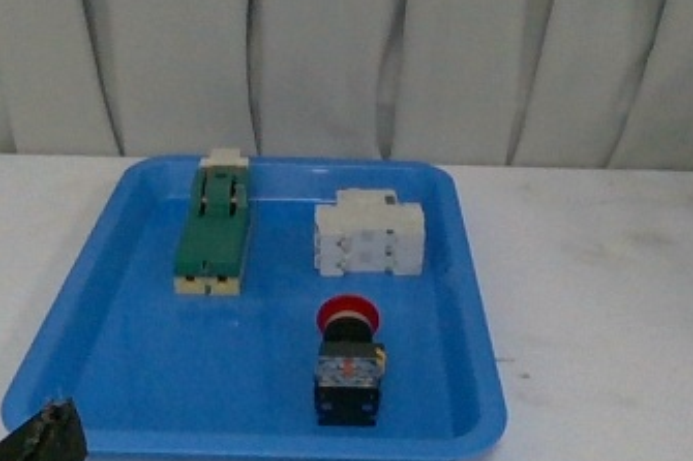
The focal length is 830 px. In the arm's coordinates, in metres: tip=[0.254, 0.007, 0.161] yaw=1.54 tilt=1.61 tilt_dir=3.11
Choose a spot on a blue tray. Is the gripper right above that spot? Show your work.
Blue tray: pixel (174, 377)
Spot straight below the gripper: below the image
Gap right in the image: about -0.094 m
Gap up in the image: about 0.314 m
Image right, in the arm's axes = (cos(yaw), sin(yaw)) = (cos(1.54), sin(1.54)) = (0.031, 1.000)
Image up, in the arm's axes = (-sin(yaw), cos(yaw)) = (-1.000, 0.031)
Move = gap right * image right + gap up * image up = -0.094 * (0.031, 1.000) + 0.314 * (-1.000, 0.031) = (-0.317, -0.084) m
New position = tip + move = (0.254, 0.007) + (-0.317, -0.084) = (-0.063, -0.077) m
Length of the move = sqrt((-0.317)^2 + (-0.084)^2) = 0.328 m
Lined up (within 0.02 m)? 0.328 >= 0.02, so no
